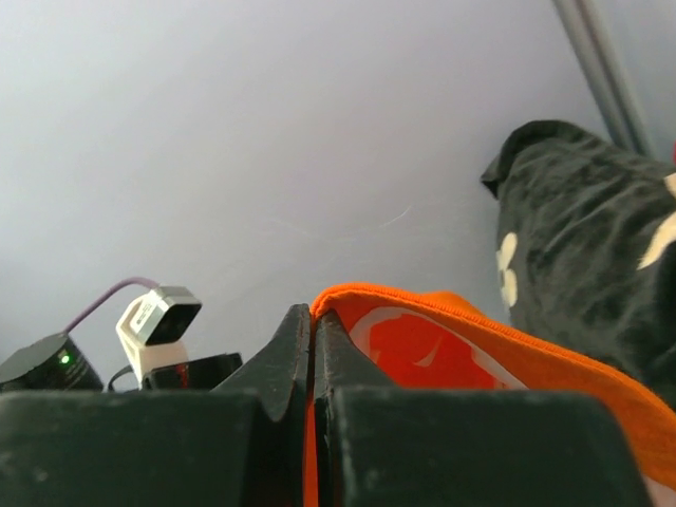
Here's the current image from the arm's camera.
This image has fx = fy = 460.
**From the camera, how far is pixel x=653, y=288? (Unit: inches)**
Roughly 13.4 in.

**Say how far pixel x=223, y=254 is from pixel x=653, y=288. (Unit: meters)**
Looks like 0.523 m.

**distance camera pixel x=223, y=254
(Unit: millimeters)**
Depth: 675 mm.

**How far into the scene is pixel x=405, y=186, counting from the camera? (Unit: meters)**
Around 0.643 m.

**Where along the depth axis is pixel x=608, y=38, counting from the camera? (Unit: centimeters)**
Pixel x=608, y=38 sits about 54.9 cm away.

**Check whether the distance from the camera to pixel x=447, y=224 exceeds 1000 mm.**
no

